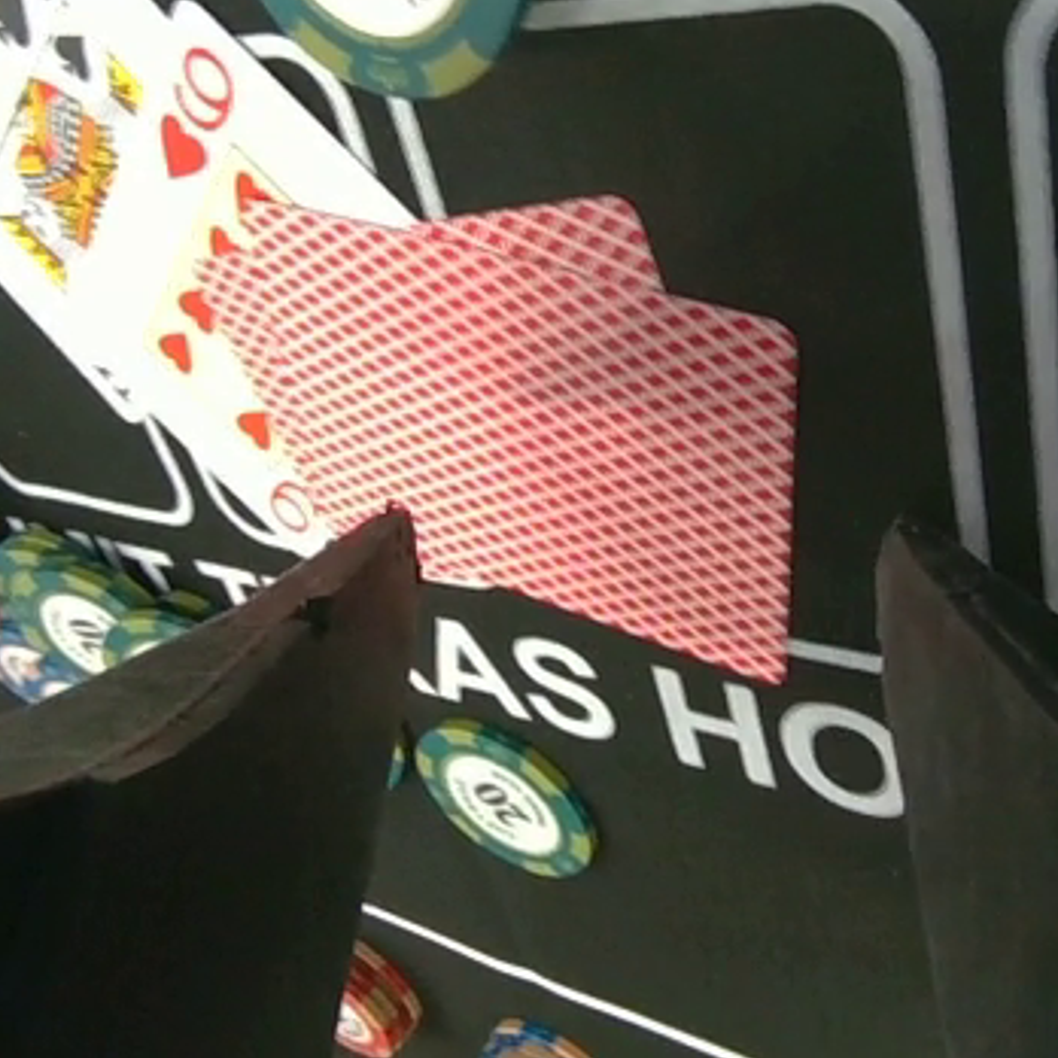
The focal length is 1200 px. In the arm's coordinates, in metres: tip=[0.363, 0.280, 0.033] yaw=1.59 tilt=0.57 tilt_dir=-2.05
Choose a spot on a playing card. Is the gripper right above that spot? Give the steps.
Playing card: pixel (582, 439)
Where the gripper would land: (703, 475)
Gap right in the image ≈ -0.019 m
Gap up in the image ≈ -0.001 m
Image right, in the arm's axes = (cos(yaw), sin(yaw)) = (cos(1.59), sin(1.59)) = (-0.019, 1.000)
Image up, in the arm's axes = (-sin(yaw), cos(yaw)) = (-1.000, -0.019)
Move = gap right × image right + gap up × image up = -0.019 × (-0.019, 1.000) + (-0.001) × (-1.000, -0.019) = (0.001, -0.019) m
Goal = tip + move = (0.363, 0.280) + (0.001, -0.019) = (0.364, 0.261) m
Length of the move = √(0.001² + (-0.019)²) = 0.019 m
Lined up (within 0.02 m)? 0.019 < 0.02, so yes
